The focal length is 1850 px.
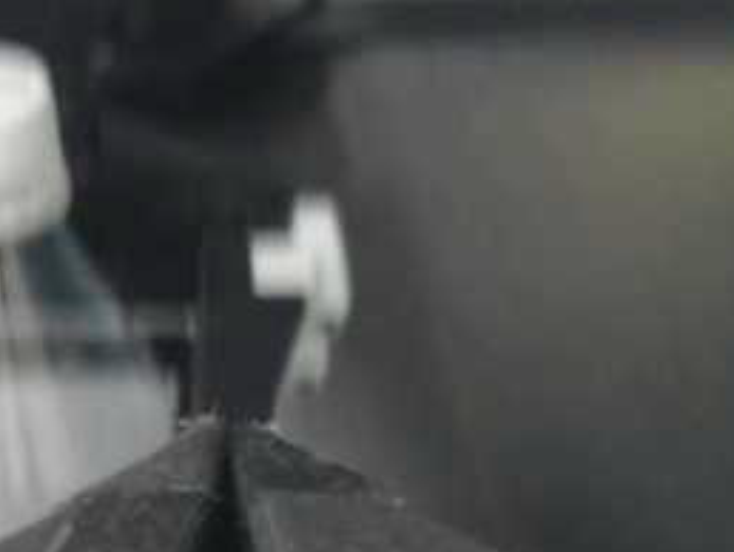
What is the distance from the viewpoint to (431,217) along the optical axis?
0.701 meters

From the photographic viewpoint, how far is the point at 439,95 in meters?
0.780

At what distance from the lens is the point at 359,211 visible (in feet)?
2.320

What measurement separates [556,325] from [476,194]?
91 millimetres

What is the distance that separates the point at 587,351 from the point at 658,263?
5.9cm

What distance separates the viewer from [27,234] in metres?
0.367

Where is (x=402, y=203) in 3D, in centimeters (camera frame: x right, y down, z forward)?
(1.3, -2.7, 71.2)

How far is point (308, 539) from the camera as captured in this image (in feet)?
0.384

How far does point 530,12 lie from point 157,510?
73.5 cm

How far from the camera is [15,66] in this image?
37.6 centimetres

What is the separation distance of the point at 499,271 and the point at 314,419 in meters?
0.105

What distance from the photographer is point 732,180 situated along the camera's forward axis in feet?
2.344

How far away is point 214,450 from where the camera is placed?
143mm

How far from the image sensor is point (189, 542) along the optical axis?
120 mm

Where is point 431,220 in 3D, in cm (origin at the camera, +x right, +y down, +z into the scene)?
(2.4, -2.1, 69.9)

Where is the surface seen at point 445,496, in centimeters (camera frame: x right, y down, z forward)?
(2.4, 6.8, 56.7)

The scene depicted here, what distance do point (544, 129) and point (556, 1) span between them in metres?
0.116
